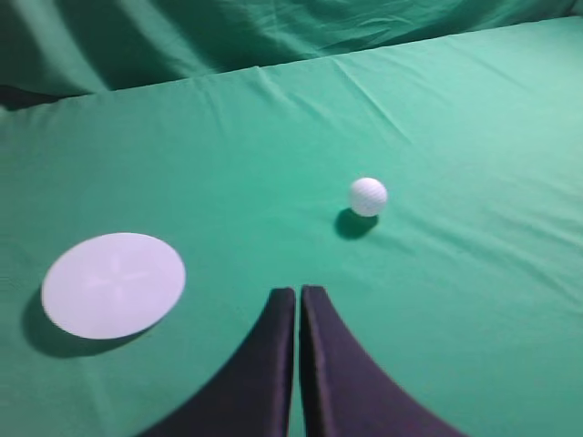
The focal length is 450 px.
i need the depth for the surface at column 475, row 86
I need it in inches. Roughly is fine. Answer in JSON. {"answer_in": 27}
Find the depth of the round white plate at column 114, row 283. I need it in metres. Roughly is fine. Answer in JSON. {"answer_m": 0.40}
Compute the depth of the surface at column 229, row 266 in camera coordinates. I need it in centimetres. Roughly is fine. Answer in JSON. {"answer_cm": 42}
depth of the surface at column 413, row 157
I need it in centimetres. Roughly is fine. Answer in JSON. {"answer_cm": 55}
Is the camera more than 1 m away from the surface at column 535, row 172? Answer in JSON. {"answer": false}
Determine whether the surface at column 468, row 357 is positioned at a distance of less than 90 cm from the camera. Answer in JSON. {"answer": true}
